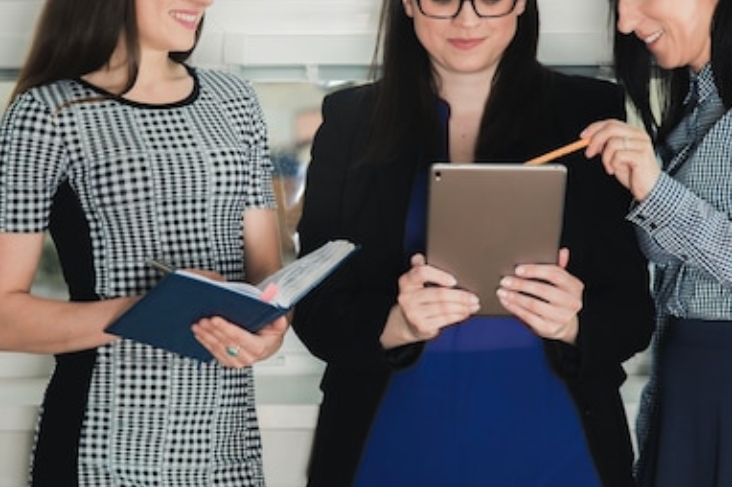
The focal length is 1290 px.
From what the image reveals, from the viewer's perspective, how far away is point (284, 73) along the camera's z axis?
2.26 m

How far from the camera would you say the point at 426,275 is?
1.50 m

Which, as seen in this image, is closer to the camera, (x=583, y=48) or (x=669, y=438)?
(x=669, y=438)

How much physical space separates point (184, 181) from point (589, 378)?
561 millimetres

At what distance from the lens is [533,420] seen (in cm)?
159

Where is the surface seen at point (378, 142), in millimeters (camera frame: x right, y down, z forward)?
(16, -130, 1669)

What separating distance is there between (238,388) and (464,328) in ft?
1.01

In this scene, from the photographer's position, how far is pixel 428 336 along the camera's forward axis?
1540 mm

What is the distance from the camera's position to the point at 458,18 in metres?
1.61

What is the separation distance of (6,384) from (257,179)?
77 cm

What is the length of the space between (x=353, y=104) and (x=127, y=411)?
0.50 meters

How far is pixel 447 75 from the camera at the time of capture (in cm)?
171

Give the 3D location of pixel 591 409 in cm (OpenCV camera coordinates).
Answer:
(28, 20, 161)

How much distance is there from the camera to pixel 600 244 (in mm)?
1660

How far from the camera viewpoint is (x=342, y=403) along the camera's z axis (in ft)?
5.42

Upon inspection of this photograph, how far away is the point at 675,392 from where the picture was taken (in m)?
1.60

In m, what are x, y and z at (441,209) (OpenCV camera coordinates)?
(0.08, -0.04, 1.45)

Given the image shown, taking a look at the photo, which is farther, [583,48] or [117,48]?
[583,48]

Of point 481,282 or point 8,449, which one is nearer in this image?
point 481,282

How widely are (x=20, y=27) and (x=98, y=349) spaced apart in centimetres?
80

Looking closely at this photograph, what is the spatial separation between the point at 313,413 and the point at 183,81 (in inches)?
25.9
